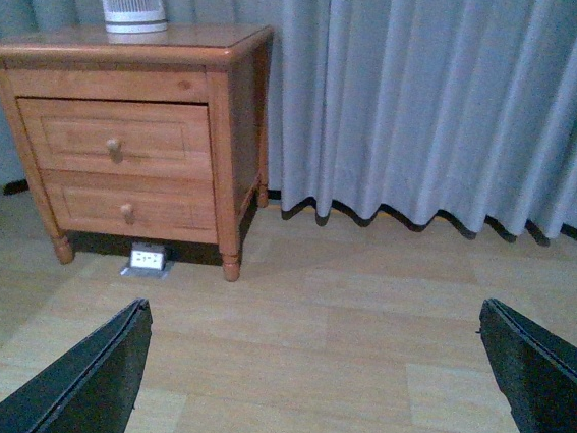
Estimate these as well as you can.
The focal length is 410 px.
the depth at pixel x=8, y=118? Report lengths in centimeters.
75.4 cm
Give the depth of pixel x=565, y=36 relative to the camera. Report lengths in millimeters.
758 mm
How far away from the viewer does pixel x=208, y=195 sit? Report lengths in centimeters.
78.0 cm
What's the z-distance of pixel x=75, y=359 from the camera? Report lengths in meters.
0.075 m
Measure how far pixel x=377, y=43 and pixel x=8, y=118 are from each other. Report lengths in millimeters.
748 mm
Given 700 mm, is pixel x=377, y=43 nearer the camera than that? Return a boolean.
False
